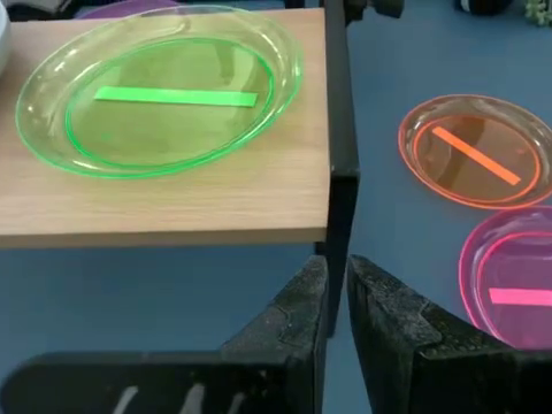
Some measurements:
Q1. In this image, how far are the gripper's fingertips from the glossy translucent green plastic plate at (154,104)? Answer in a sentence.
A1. The separation between the fingertips and the glossy translucent green plastic plate at (154,104) measures 16.0cm.

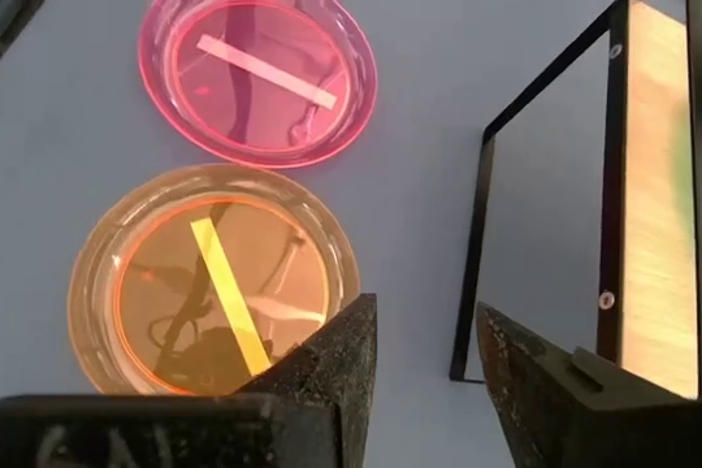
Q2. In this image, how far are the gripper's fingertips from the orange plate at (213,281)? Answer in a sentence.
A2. The separation between the fingertips and the orange plate at (213,281) measures 17.8cm.

